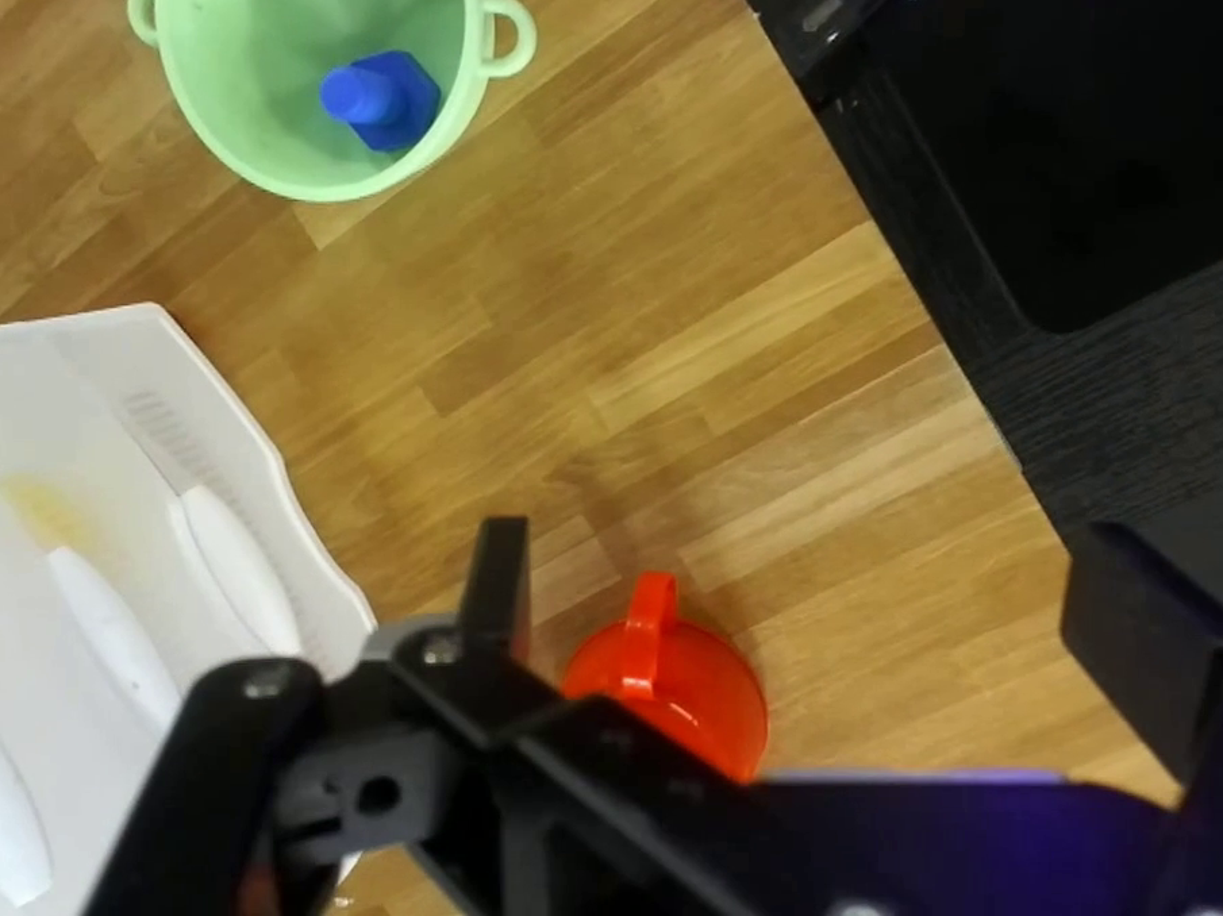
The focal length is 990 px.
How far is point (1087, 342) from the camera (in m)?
1.183
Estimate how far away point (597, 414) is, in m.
0.521
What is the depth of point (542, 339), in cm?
51.8
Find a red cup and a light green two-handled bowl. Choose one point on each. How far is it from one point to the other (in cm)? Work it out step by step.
Red cup: at (687, 681), depth: about 46.6 cm
Light green two-handled bowl: at (268, 64), depth: about 49.7 cm
Offset in the image plane: about 36.7 cm
Depth offset = 49.7 - 46.6 = 3.1 cm
Total distance = sqrt(offset in the image plane^2 + depth offset^2) = sqrt(36.7^2 + 3.1^2) = 36.8 cm
